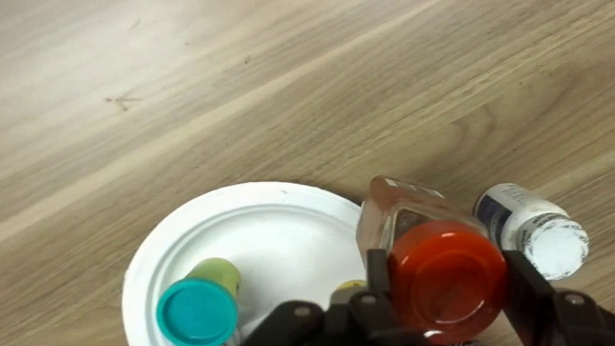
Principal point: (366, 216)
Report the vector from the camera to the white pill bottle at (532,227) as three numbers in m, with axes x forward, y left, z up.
(0.259, -0.098, -0.006)
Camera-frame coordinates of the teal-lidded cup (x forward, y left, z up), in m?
(0.286, 0.110, -0.060)
